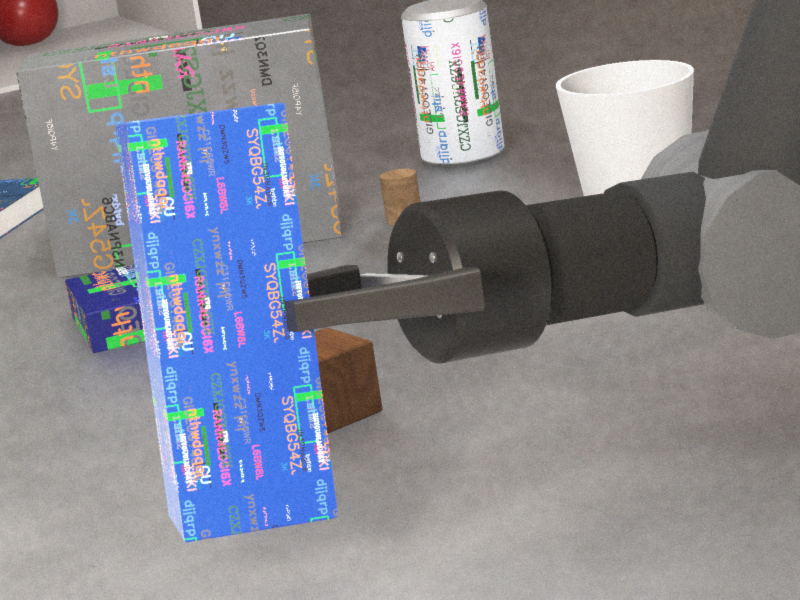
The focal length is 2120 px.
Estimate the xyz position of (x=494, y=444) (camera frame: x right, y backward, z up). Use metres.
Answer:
(0.049, -1.105, -0.075)

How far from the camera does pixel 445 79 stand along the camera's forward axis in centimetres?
161.6

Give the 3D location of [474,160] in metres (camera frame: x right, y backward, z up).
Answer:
(0.058, -1.637, 0.108)

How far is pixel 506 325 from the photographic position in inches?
38.41

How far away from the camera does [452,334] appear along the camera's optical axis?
0.969 meters

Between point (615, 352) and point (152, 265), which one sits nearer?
point (152, 265)

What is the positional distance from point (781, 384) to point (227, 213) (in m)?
0.363

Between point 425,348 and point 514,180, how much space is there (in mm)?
602

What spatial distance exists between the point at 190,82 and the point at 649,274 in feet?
1.776

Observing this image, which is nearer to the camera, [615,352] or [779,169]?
[779,169]

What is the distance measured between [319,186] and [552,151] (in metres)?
0.237

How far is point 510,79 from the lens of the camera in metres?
1.904

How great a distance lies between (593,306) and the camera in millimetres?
1010

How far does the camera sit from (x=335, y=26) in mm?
2260

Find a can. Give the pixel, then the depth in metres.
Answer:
[453,82], 1.616 metres

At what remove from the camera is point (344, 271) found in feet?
3.385

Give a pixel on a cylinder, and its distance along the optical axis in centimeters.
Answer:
(398, 192), 150.6 centimeters

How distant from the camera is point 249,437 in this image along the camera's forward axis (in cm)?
91.7

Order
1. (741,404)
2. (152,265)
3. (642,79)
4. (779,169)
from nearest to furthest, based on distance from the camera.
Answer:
1. (152,265)
2. (779,169)
3. (741,404)
4. (642,79)
